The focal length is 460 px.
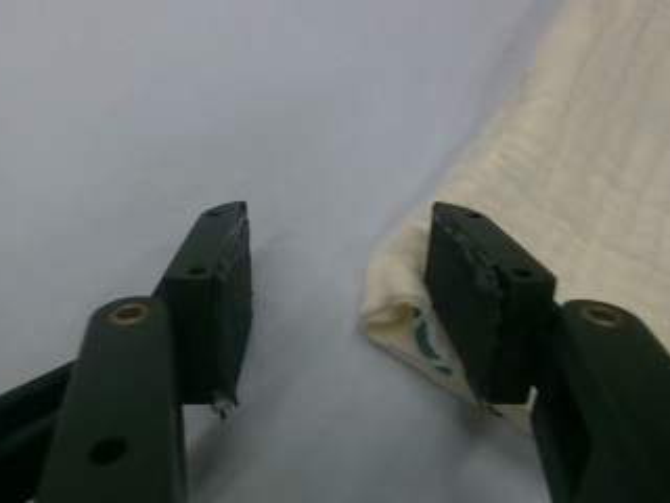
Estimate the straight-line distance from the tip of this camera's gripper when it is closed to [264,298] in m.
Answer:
0.023

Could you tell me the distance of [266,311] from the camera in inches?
4.22

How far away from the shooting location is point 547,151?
123mm

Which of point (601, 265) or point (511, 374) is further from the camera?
point (601, 265)

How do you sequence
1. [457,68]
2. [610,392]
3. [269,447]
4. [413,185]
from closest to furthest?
[610,392], [269,447], [413,185], [457,68]

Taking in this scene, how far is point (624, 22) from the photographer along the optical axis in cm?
16.2

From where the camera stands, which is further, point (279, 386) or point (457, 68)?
point (457, 68)

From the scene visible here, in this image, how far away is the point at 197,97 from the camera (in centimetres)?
13.6

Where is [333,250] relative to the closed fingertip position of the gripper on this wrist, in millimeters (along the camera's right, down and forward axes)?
(-4, -2, 4)

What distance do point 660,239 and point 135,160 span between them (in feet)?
0.445

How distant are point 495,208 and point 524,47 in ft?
0.282

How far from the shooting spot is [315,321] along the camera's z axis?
0.352 ft

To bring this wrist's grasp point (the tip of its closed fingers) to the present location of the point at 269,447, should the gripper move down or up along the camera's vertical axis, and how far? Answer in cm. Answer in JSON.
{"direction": "down", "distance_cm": 3.8}

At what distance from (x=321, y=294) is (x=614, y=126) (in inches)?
3.82

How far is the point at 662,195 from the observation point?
0.121m

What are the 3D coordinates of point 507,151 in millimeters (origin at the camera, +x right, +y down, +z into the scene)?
(45, -26, 120)

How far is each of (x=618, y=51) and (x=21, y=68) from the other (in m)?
0.191

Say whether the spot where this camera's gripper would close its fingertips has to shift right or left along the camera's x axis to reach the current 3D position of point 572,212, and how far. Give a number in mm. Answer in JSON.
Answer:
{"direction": "right", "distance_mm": 54}

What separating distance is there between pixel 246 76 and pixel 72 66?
0.055 meters

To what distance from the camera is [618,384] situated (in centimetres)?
5.7

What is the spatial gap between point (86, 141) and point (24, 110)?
2.4 cm

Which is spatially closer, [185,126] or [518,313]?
[518,313]

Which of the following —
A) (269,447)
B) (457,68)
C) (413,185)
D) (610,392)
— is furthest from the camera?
(457,68)

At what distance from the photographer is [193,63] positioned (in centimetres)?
14.2

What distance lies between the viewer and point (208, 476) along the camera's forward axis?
9.0 centimetres

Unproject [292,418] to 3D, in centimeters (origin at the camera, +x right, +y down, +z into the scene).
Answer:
(-0.9, 3.5, 9.6)

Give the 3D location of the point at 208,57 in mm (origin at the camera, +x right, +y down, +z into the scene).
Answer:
(-41, -62, 144)
